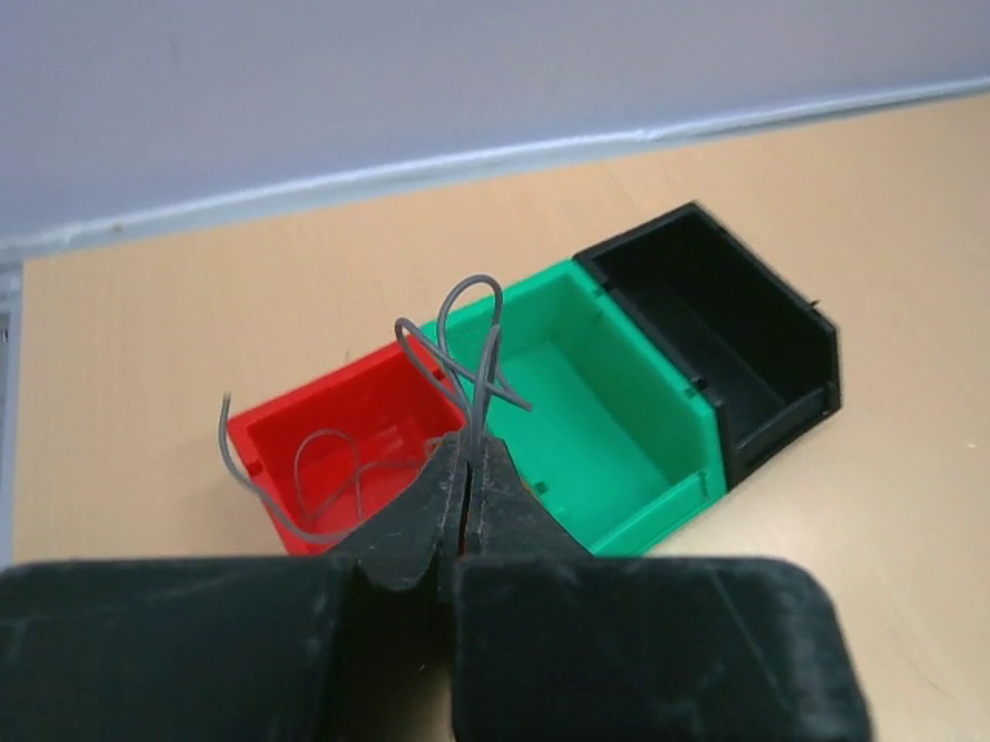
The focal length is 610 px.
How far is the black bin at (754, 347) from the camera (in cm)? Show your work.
True size ≈ 18.1 cm
Edges: (656, 220), (800, 434)
Apparent size = √((800 - 656)² + (434 - 220)²) = 258 px
Depth = focal length · true size / apparent size = 610 · 18.1 / 258 = 42.8 cm
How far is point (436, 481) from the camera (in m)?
0.11
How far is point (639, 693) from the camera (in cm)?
2.9
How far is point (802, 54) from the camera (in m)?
0.61
